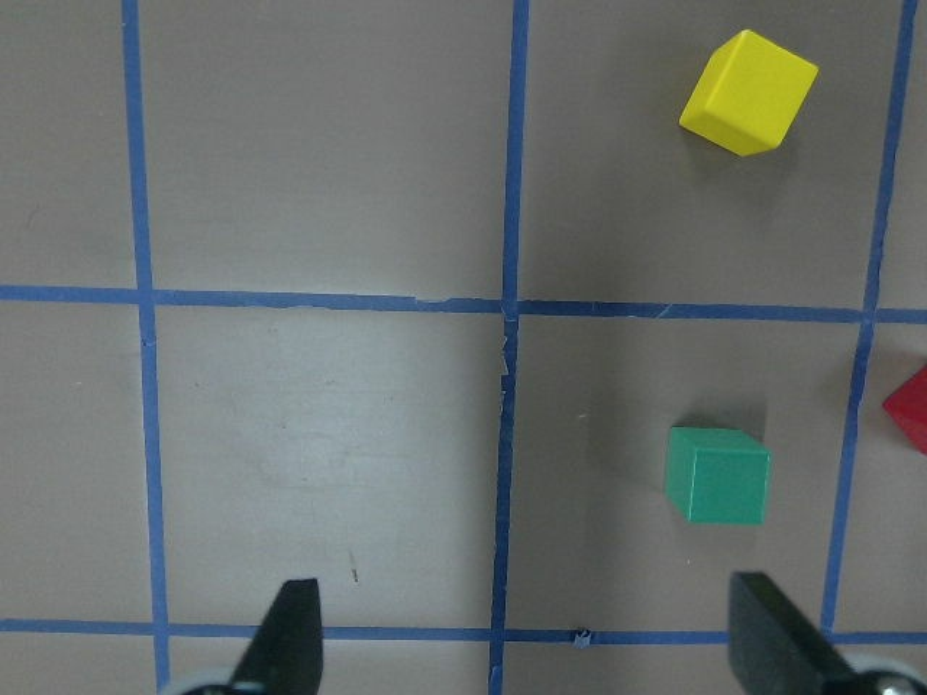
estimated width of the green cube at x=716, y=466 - 2.5 inches
